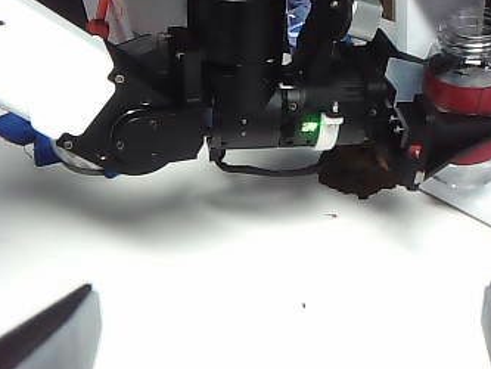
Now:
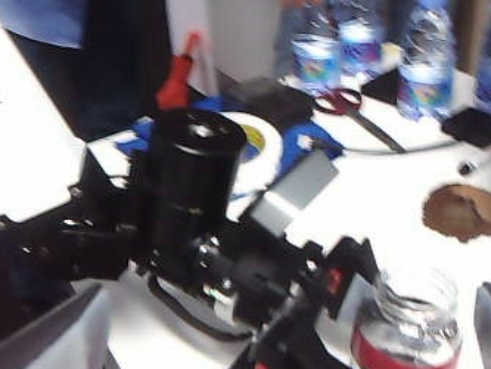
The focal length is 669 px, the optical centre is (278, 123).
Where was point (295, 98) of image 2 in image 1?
hidden
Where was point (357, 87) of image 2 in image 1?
hidden
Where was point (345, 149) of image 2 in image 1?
hidden
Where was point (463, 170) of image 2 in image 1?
hidden
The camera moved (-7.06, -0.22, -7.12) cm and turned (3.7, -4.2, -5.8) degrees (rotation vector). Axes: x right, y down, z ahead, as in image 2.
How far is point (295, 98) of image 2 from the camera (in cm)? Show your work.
In image 1: hidden, so can't triangulate
Depth ≈ 80.0 cm
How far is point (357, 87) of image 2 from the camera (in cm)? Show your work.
In image 1: hidden, so can't triangulate
Depth ≈ 92.4 cm
